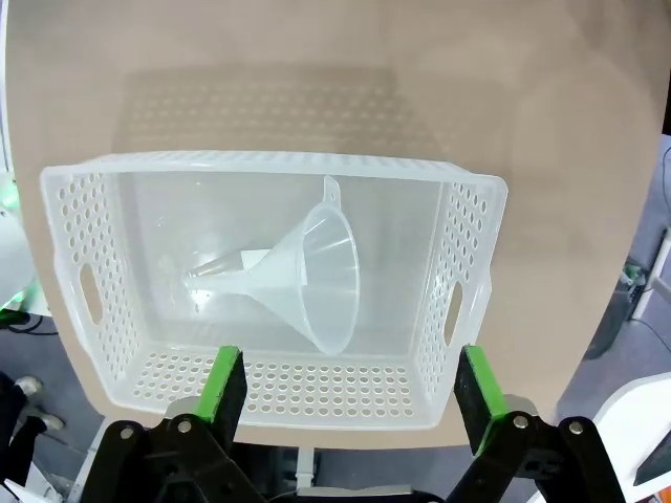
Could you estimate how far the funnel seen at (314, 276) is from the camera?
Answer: About 30.9 cm from the camera.
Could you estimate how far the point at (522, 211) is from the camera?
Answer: About 28.2 cm from the camera.
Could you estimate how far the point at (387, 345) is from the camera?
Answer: About 34.3 cm from the camera.
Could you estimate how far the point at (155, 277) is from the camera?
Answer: About 30.8 cm from the camera.
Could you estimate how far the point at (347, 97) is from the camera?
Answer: About 24.4 cm from the camera.
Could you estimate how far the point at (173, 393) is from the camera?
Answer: About 29.7 cm from the camera.
